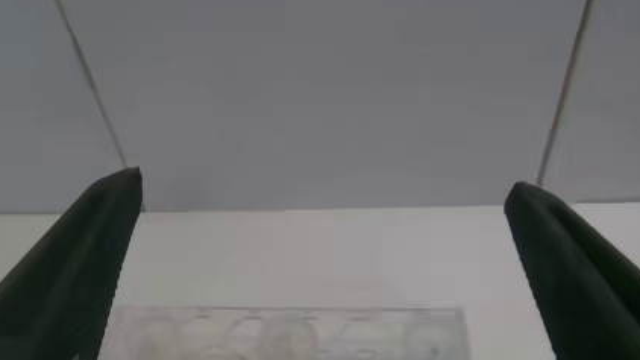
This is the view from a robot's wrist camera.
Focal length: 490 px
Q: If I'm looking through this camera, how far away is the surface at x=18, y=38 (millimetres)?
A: That's 410 millimetres.
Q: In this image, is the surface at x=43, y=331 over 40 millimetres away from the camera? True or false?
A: true
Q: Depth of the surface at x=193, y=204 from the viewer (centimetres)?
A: 51.5 centimetres.
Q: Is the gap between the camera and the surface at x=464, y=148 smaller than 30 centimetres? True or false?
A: false
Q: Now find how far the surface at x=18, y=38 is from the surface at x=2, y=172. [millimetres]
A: 164 millimetres or so.
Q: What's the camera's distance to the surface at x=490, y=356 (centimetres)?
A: About 37.5 centimetres from the camera.
